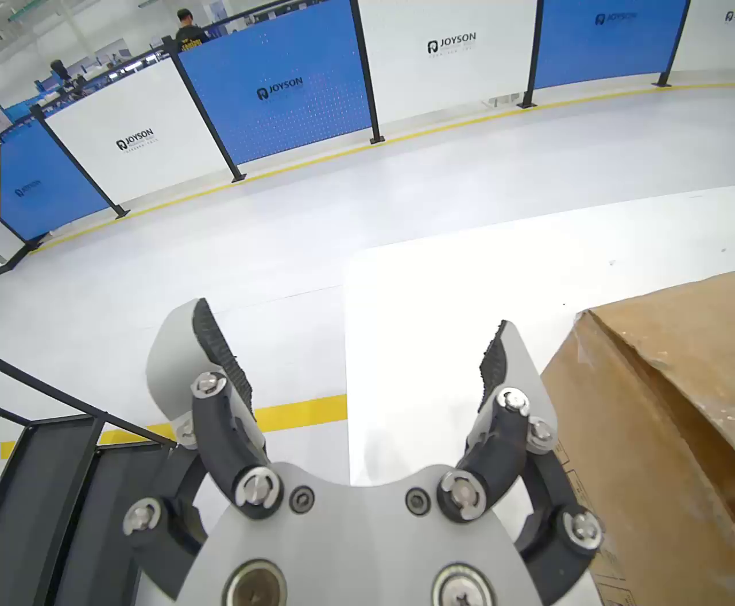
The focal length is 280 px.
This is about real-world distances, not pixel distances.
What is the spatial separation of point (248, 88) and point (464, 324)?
2.79m

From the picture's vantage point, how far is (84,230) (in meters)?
2.72

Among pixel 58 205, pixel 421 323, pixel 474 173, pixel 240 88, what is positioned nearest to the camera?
pixel 421 323

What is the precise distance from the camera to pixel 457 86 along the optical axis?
2.30 meters

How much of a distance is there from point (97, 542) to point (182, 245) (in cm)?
179.3

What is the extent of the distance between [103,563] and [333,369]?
1013 mm

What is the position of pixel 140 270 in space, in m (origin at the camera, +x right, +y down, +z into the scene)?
(-1.572, -0.281, 1.937)

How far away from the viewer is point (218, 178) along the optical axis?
107.05 inches

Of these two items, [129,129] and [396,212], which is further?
[129,129]

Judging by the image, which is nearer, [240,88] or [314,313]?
[314,313]

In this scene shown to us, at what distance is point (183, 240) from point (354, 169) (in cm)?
146.3

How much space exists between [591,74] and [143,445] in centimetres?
413.7

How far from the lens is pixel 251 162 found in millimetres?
2673

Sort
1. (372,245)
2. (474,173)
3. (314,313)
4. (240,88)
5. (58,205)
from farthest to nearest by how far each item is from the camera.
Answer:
(58,205)
(240,88)
(474,173)
(372,245)
(314,313)

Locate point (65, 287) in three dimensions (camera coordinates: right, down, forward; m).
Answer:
(-2.310, -0.165, 2.032)

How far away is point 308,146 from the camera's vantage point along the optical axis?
8.490 ft

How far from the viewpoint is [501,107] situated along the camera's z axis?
247.7cm

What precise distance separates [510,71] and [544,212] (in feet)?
5.70

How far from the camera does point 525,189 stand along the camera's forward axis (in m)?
1.61

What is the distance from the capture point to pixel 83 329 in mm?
1619

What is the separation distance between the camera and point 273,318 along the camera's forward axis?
1.37 meters

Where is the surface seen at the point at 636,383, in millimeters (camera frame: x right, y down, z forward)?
(153, 41, 140)

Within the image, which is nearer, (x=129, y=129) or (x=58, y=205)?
(x=129, y=129)
